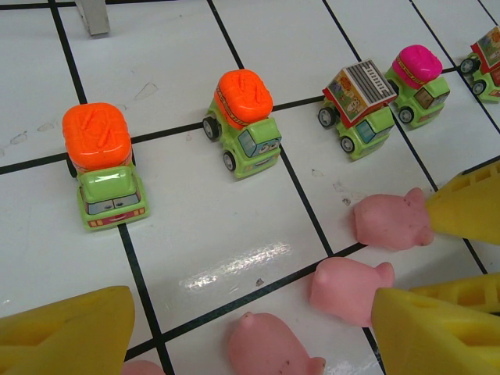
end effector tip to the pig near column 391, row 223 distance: 4.2 in
